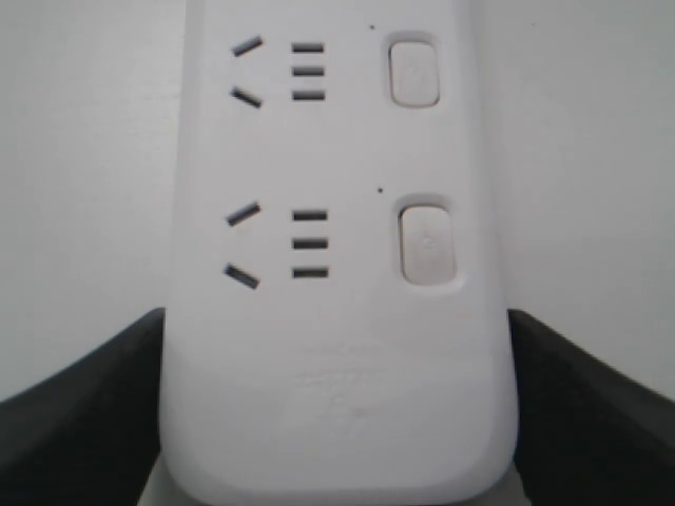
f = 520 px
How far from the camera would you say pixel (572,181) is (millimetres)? Approximately 151 millimetres
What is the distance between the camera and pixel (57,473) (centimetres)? Approximately 7.5 centimetres
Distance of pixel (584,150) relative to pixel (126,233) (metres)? Approximately 0.133 metres
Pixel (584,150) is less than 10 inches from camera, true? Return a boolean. True
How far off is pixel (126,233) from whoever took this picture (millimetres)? Approximately 141 millimetres
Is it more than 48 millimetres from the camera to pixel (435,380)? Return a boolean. True
